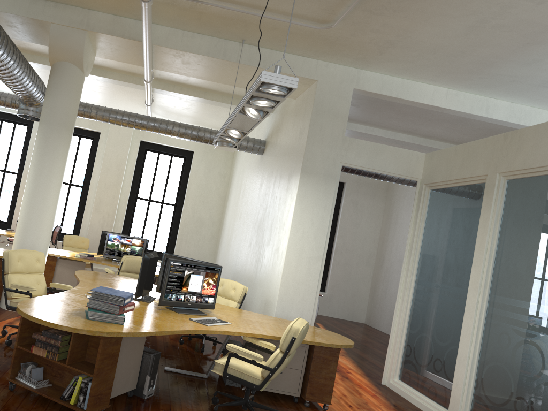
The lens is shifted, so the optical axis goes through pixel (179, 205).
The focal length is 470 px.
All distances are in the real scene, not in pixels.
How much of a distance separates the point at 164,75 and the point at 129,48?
6.35 ft

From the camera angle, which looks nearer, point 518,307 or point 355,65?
point 518,307

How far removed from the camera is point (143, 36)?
6.28 meters

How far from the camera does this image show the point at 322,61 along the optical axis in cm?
694

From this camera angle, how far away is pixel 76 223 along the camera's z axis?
44.8 ft

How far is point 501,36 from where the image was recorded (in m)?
5.34

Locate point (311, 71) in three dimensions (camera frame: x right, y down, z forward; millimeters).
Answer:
(1933, -1947, 6921)

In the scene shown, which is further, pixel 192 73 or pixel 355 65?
pixel 192 73

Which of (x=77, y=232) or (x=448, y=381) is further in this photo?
(x=77, y=232)

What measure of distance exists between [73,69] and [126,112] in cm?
260

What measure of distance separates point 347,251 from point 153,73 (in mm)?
8602

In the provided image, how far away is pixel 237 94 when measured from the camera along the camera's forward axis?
368 inches

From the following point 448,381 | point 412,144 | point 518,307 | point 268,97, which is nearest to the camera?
point 268,97

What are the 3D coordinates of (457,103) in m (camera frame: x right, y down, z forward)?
(4.13, -1.52, 7.03)

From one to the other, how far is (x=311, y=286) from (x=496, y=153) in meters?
2.82

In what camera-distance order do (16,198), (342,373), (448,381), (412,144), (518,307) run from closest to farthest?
1. (518,307)
2. (448,381)
3. (342,373)
4. (412,144)
5. (16,198)

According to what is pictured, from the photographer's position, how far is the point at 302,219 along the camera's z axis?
6.82 metres

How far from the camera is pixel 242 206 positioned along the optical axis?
10.9 meters

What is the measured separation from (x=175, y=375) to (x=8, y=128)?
1608cm

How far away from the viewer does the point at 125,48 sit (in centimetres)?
717

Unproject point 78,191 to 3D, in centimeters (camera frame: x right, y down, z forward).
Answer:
(-428, -60, 2017)

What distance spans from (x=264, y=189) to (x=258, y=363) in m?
5.23

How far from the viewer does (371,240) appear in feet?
45.8
